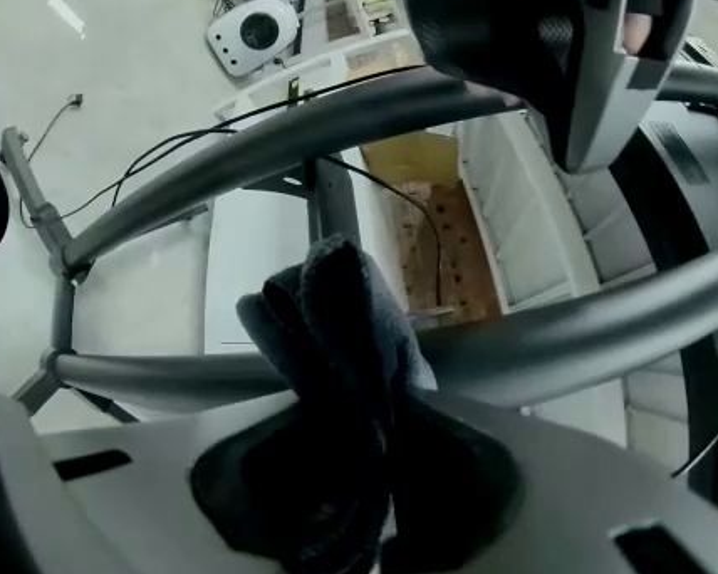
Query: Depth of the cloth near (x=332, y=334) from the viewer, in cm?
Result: I'd say 8.0 cm.
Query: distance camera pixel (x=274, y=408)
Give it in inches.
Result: Maybe 3.2 in.
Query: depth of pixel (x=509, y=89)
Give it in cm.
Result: I'd say 8.9 cm.
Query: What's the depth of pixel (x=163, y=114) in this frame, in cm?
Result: The depth is 66.9 cm.
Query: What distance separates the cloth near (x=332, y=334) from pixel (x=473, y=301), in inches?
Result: Roughly 43.8 in.
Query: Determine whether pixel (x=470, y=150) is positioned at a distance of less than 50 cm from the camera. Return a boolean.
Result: false
